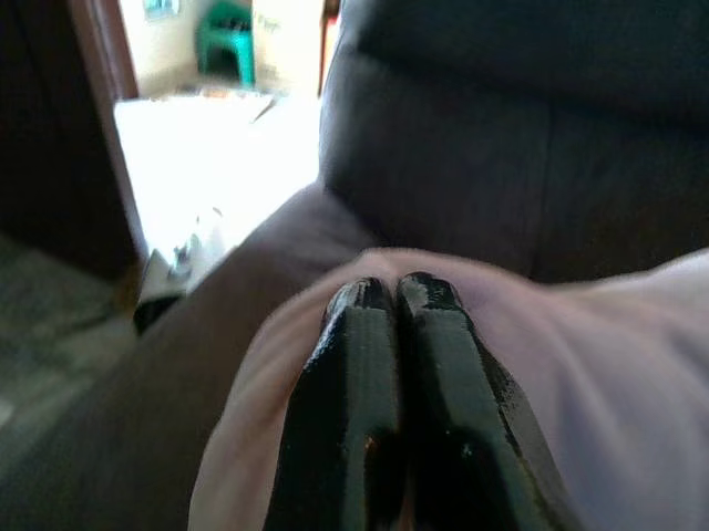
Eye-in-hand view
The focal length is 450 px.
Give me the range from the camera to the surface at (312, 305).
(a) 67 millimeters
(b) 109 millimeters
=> (b)
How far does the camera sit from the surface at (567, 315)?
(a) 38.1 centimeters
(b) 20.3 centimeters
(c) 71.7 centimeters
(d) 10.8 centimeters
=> (d)
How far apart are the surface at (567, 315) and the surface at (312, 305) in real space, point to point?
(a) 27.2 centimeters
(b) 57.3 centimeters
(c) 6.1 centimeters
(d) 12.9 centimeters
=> (c)
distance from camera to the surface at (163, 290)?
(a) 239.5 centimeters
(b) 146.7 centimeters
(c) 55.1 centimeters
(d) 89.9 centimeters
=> (d)
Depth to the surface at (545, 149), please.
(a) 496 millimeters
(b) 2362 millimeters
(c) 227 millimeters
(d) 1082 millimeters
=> (a)
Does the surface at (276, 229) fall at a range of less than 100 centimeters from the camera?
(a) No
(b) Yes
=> (b)
